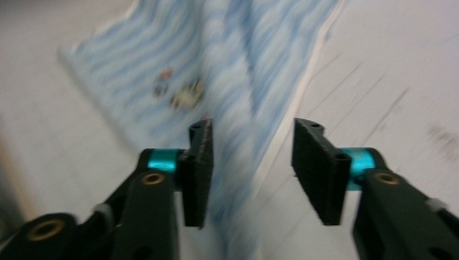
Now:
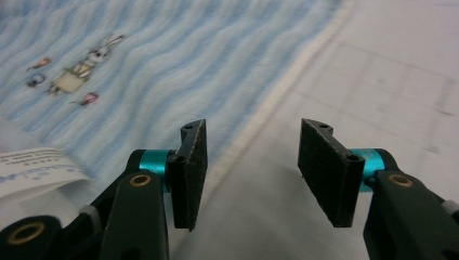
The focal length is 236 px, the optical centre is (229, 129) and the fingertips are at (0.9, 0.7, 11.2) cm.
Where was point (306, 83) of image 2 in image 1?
[307, 88]
